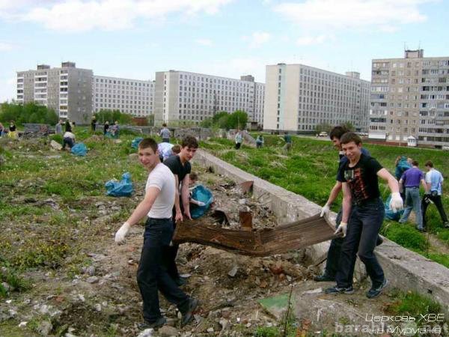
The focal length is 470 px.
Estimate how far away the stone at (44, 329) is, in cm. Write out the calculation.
Opposite edges: (44, 320), (44, 336)
Physical size ≈ 12.3 cm
Size in the image = 336 − 320 = 16 px
Distance from the camera = focal length × physical size ÷ size in the image = 470 × 12.3 ÷ 16 = 361.3 cm
